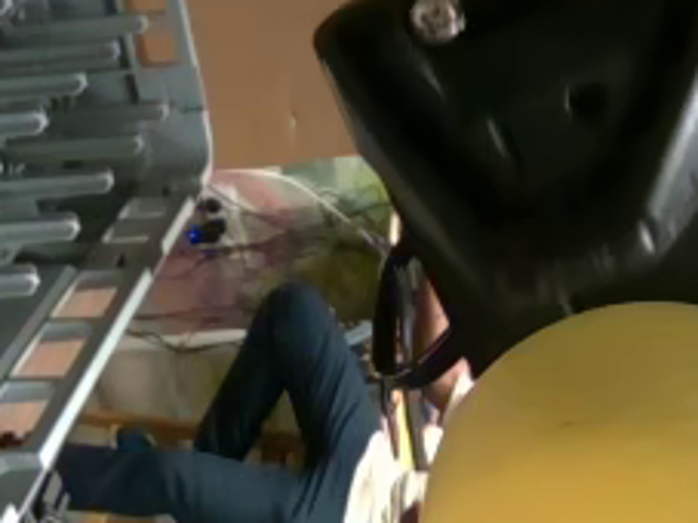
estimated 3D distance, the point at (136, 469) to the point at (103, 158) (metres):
1.36
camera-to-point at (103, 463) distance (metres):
1.82
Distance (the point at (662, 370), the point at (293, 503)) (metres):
1.90
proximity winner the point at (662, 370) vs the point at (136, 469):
point at (662, 370)
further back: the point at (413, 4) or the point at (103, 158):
point at (103, 158)
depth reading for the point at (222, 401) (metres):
2.06
